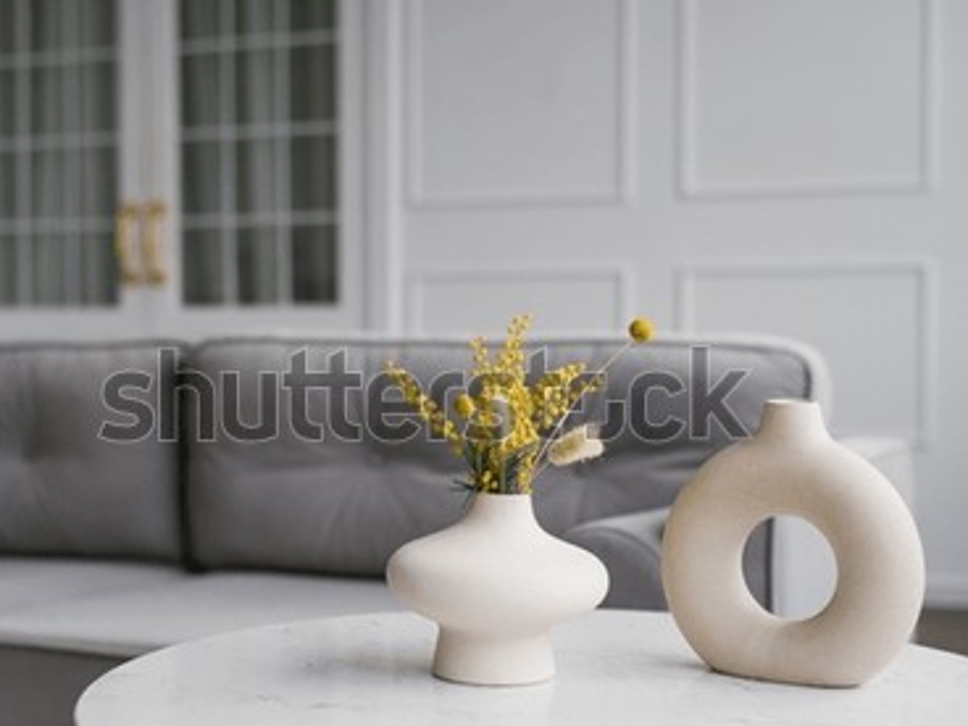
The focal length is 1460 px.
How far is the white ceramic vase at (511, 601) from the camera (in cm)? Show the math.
Edges: (386, 580), (609, 580)
Real span ~ 18.5 cm
Apparent span = 609 - 386 = 223 px
Depth = focal length * real span / apparent span = 1460 * 18.5 / 223 = 121.1 cm
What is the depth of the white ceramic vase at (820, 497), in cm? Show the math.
Edges: (793, 399), (793, 684)
Real span ~ 23.9 cm
Apparent span = 684 - 399 = 285 px
Depth = focal length * real span / apparent span = 1460 * 23.9 / 285 = 122.4 cm
